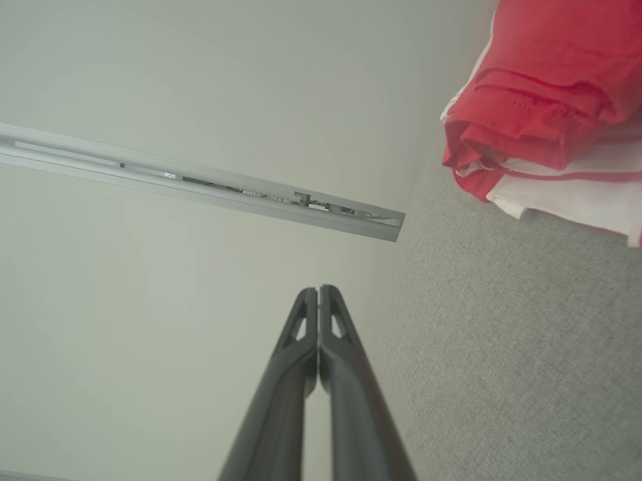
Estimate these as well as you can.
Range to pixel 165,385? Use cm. Roughly 81.9 centimeters from the viewpoint.
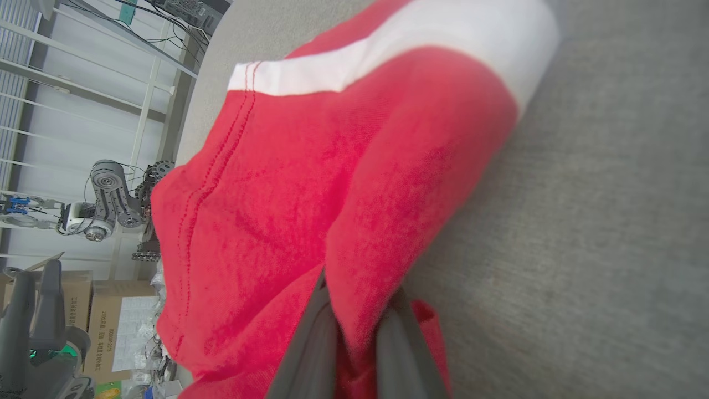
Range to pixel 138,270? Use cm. Roughly 165.1 centimeters from the viewpoint.
